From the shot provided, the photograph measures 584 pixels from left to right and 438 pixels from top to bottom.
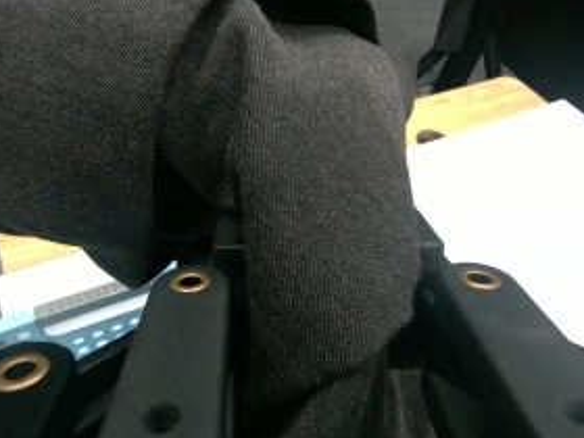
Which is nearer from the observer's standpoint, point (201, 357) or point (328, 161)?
point (201, 357)

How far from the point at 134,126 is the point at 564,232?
579mm

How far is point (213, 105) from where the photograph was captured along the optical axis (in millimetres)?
87

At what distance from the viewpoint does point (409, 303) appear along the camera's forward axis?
0.269 ft

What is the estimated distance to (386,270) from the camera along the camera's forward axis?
8.1 centimetres

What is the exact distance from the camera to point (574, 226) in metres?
0.554

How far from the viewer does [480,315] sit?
0.069 metres

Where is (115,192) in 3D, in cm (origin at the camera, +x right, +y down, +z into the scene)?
(-3.7, -0.5, 9.4)

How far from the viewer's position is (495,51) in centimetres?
153.4

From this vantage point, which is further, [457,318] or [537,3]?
[537,3]

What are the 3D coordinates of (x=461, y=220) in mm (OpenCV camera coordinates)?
(197, 2, 533)

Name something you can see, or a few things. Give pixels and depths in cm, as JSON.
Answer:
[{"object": "cloth", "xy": [303, 186], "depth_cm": 8.0}]

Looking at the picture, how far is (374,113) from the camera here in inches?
3.38

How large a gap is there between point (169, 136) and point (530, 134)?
26.63 inches

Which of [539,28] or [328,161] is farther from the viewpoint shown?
[539,28]

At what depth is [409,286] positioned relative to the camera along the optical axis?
8.2 cm

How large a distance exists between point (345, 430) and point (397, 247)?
0.034 meters

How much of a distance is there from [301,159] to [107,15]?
0.046 metres
